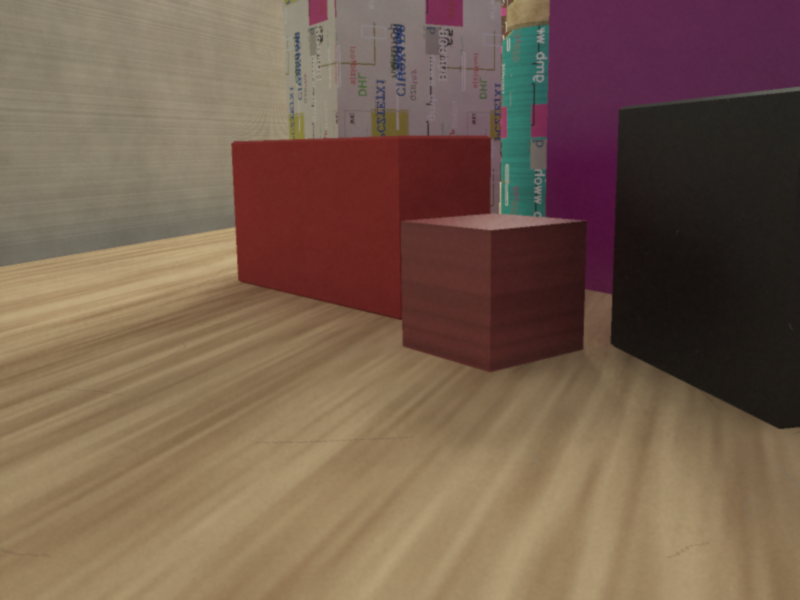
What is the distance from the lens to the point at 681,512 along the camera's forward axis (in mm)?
127

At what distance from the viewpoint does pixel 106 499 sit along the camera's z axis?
13.5 cm

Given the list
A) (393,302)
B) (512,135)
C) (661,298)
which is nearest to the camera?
(661,298)

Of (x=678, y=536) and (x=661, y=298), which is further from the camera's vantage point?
(x=661, y=298)

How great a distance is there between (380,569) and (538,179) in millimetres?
362

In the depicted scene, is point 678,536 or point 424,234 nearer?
point 678,536

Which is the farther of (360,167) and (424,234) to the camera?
(360,167)

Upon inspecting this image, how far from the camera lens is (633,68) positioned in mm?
294

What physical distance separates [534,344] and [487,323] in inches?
0.72

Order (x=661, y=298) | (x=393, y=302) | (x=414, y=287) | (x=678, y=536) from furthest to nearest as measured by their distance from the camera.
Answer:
1. (x=393, y=302)
2. (x=414, y=287)
3. (x=661, y=298)
4. (x=678, y=536)

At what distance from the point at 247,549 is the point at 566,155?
24.8cm

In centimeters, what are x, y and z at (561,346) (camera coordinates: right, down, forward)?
(4.5, 1.3, 22.4)

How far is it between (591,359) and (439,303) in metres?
0.04

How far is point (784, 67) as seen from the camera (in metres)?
0.25

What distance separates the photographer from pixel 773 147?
0.16m

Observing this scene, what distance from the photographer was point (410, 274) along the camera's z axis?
0.752ft

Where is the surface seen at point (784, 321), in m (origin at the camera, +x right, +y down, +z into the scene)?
(0.076, 0.004, 0.159)

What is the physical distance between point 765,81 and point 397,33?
18.6 centimetres

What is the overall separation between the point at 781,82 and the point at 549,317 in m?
0.11

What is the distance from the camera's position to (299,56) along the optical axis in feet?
1.33

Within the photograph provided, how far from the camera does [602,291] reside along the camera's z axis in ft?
1.05

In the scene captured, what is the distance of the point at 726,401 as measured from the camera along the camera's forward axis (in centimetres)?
18.0

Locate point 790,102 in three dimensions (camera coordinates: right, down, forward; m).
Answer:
(0.074, -0.038, 0.154)
